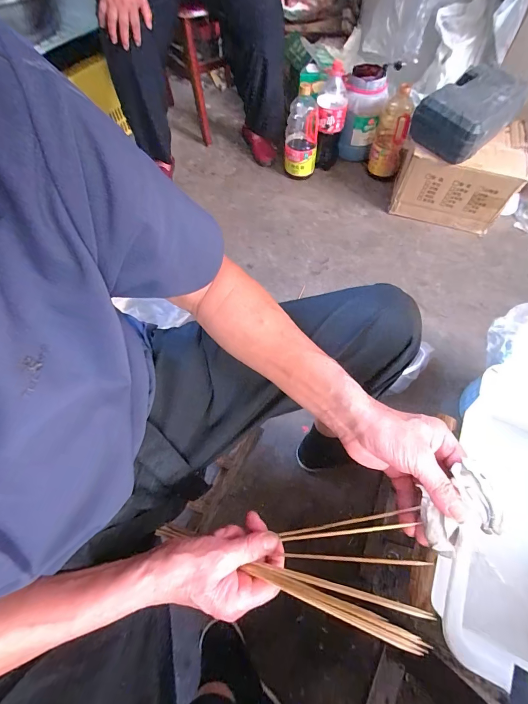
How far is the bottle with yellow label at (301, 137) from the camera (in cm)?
105.5
